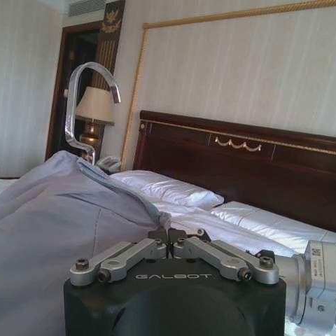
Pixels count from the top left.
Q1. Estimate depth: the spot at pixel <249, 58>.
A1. roughly 6.6 feet

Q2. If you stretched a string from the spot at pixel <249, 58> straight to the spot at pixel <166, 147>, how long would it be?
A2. roughly 3.0 feet

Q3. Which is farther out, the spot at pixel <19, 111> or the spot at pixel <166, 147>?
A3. the spot at pixel <19, 111>

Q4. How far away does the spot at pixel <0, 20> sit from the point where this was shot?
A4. roughly 9.9 feet

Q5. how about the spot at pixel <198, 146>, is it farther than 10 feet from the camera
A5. no

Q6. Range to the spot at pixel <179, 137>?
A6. roughly 7.6 feet

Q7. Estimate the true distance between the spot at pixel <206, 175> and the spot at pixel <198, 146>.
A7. roughly 0.8 feet

